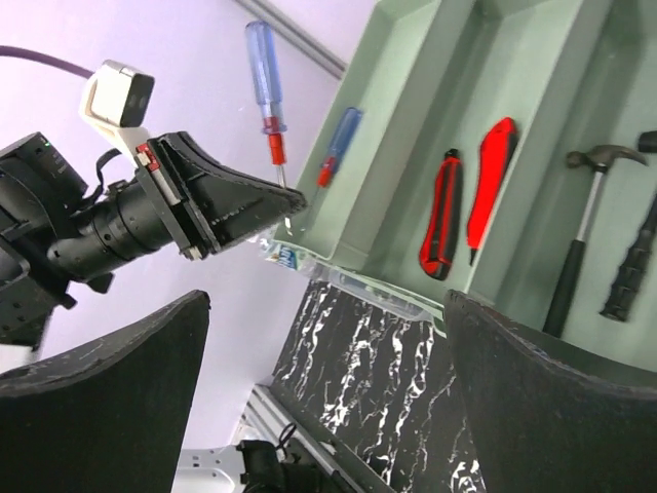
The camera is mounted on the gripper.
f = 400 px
- the spot at pixel [150, 462] depth from viewpoint: 100 mm
- depth to the spot at pixel [371, 448]: 581 mm
- the spot at pixel [18, 261] camera depth: 300 mm
- lens-to-spot at pixel [122, 112] distance: 283 mm
- Euclidean the spot at pixel [122, 112]–the spot at pixel [438, 245]: 311 mm
- distance camera to the spot at pixel [311, 78]: 880 mm
- the spot at pixel [18, 261] ↔ the spot at pixel [290, 153] distance: 633 mm
- farther of the spot at pixel [438, 245] and the spot at pixel [290, 153]: the spot at pixel [290, 153]
